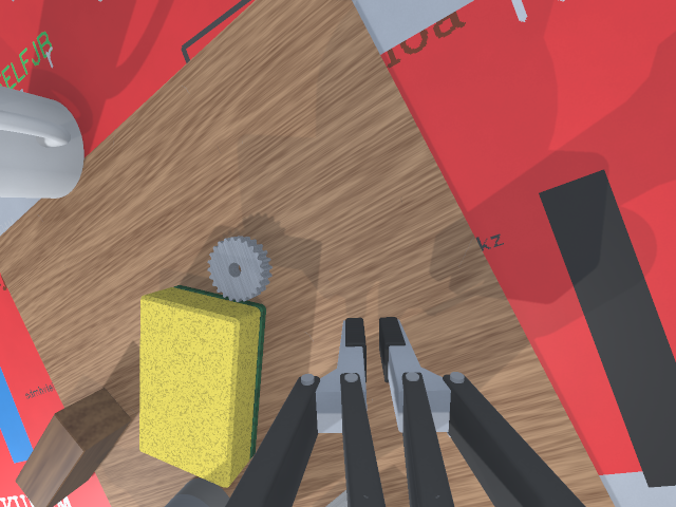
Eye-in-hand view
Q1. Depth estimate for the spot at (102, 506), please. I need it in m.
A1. 0.295 m from the camera.

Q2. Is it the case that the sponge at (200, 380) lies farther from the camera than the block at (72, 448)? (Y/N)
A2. N

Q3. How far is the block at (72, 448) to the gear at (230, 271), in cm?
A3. Approximately 17.7 cm.

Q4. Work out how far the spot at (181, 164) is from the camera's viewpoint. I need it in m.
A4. Maybe 0.218 m.

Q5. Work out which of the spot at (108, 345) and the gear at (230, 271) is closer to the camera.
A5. Closer: the gear at (230, 271)

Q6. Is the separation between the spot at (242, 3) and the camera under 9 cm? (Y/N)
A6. N

